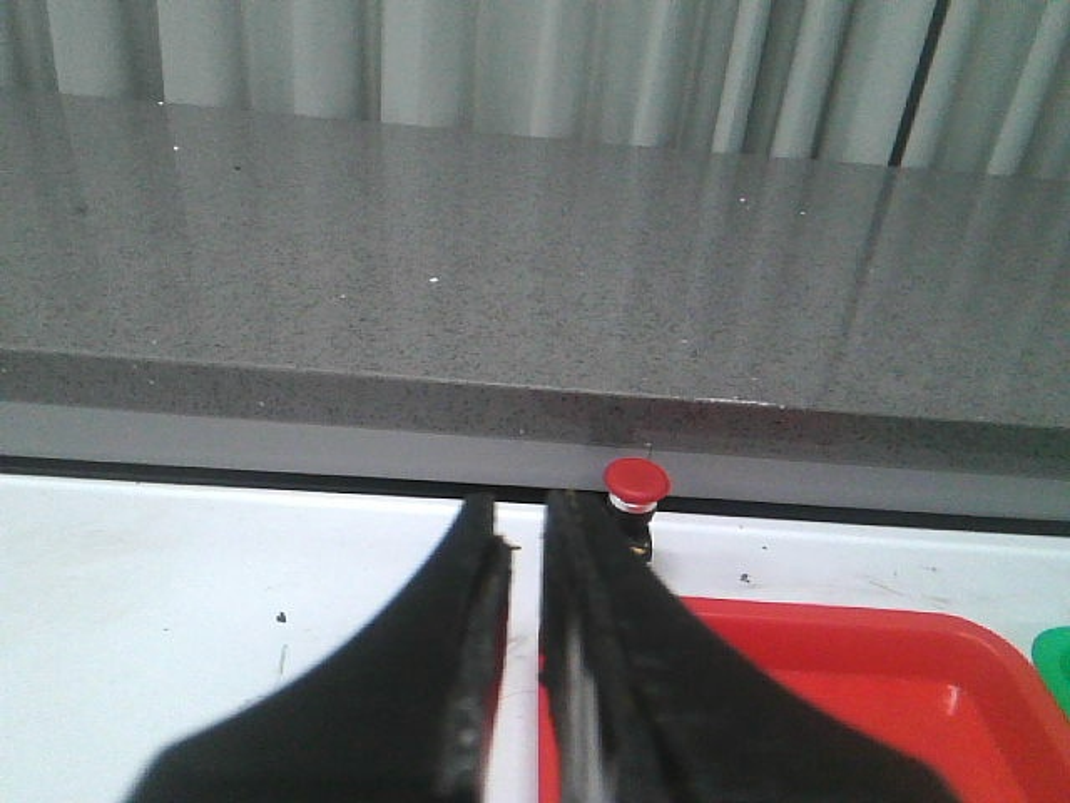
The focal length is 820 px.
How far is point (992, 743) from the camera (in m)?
0.424
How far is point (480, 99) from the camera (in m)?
1.141
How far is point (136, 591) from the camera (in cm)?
48.0
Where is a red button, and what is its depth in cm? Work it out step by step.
Position in the image: (637, 480)
Edge pixels: (606, 481), (669, 481)
Size in the image = 669 − 606 = 63 px
Real size ≈ 3.8 cm
Depth = focal length × real size / size in the image = 820 × 3.8 / 63 = 49.5 cm
